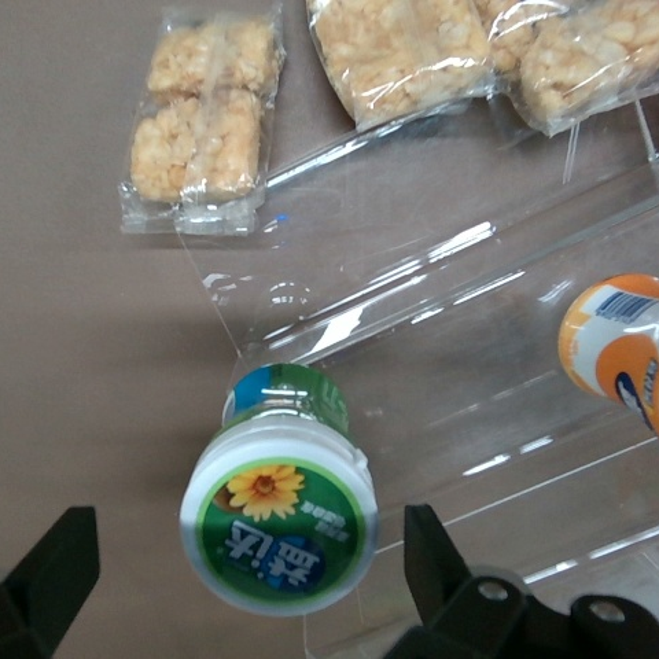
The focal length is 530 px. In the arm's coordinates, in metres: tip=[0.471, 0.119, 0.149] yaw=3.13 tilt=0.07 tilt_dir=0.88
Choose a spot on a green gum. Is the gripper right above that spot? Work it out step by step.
Green gum: pixel (279, 515)
Spot straight below the gripper: (255, 511)
Error right in the picture ≈ 0.008 m
Error up in the picture ≈ 0.006 m
Picture right, in the arm's axes = (cos(yaw), sin(yaw)) = (cos(3.13), sin(3.13)) = (-1.000, 0.012)
Picture up, in the arm's axes = (-sin(yaw), cos(yaw)) = (-0.012, -1.000)
Move = error right * picture right + error up * picture up = 0.008 * (-1.000, 0.012) + 0.006 * (-0.012, -1.000) = (-0.008, -0.006) m
New position = tip + move = (0.471, 0.119) + (-0.008, -0.006) = (0.463, 0.113) m
Length of the move = sqrt((-0.008)^2 + (-0.006)^2) = 0.010 m
Lined up (within 0.02 m)? 0.010 < 0.02, so yes
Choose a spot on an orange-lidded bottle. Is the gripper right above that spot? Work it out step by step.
Orange-lidded bottle: pixel (652, 363)
Spot straight below the gripper: (255, 511)
Error right in the picture ≈ 0.119 m
Error up in the picture ≈ 0.039 m
Picture right, in the arm's axes = (cos(yaw), sin(yaw)) = (cos(3.13), sin(3.13)) = (-1.000, 0.012)
Picture up, in the arm's axes = (-sin(yaw), cos(yaw)) = (-0.012, -1.000)
Move = error right * picture right + error up * picture up = 0.119 * (-1.000, 0.012) + 0.039 * (-0.012, -1.000) = (-0.119, -0.038) m
New position = tip + move = (0.471, 0.119) + (-0.119, -0.038) = (0.352, 0.081) m
Length of the move = sqrt((-0.119)^2 + (-0.038)^2) = 0.125 m
Lined up (within 0.02 m)? 0.125 >= 0.02, so no
